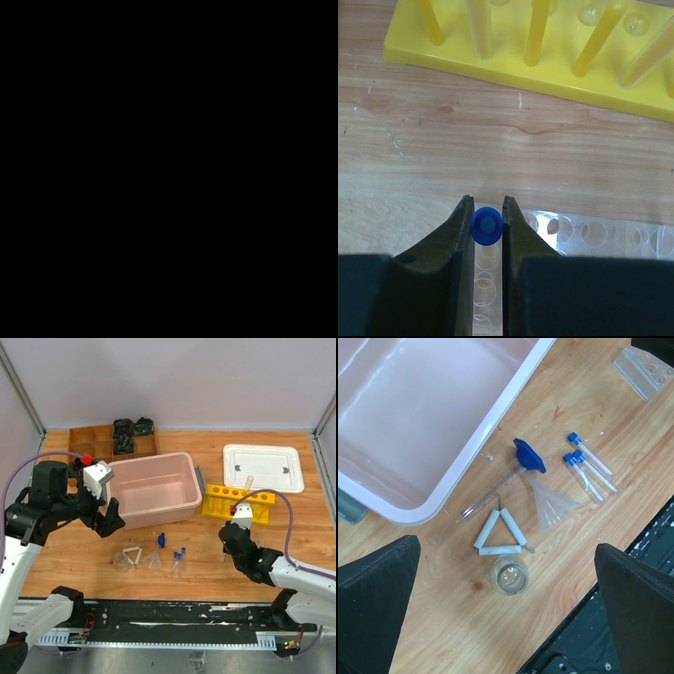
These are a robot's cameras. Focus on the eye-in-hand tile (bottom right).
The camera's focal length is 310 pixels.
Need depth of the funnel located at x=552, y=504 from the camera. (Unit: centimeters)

41.9 centimetres

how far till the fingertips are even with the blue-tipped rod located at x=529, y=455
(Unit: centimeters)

20.9 centimetres

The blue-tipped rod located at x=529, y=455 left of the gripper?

No

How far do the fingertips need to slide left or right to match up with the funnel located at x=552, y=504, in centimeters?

Right: 5.9 centimetres

